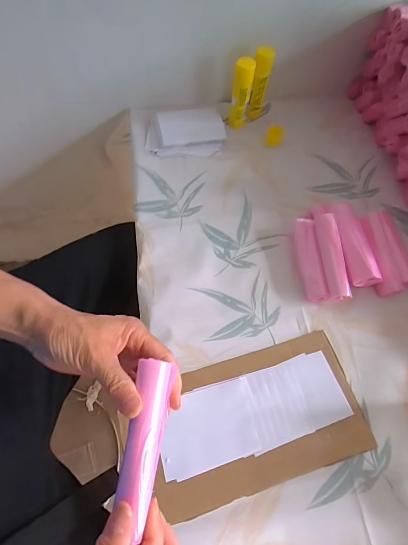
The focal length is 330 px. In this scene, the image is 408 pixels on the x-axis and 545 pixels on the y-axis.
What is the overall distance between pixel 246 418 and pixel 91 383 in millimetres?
584

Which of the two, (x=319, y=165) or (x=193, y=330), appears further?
(x=319, y=165)

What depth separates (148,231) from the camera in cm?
49.0

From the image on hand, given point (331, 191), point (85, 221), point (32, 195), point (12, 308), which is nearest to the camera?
point (12, 308)

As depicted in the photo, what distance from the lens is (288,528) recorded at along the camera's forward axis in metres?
0.335

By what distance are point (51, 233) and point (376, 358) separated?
0.730 m

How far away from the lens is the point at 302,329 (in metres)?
0.430

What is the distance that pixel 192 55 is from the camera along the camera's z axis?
20.28 inches

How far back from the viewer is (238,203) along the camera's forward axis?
510 mm

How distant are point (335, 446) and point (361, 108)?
0.546 meters

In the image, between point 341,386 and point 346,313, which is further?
point 346,313

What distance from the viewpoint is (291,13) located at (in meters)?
0.494

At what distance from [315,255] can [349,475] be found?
258 millimetres

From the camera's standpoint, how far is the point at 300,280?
458 millimetres

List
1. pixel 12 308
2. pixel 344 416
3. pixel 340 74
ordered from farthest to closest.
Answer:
pixel 340 74 → pixel 344 416 → pixel 12 308

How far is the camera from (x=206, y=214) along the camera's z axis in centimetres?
50.4

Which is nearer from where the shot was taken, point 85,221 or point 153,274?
point 153,274

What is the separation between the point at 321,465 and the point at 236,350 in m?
0.153

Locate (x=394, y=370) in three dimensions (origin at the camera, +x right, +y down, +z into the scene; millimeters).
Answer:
(236, 121, 408)

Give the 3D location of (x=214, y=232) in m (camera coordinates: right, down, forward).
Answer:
(0.015, -0.059, 0.489)

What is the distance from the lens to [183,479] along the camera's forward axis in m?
0.351

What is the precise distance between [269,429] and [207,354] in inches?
4.36

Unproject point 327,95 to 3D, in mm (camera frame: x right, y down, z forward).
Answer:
(234, -334, 625)
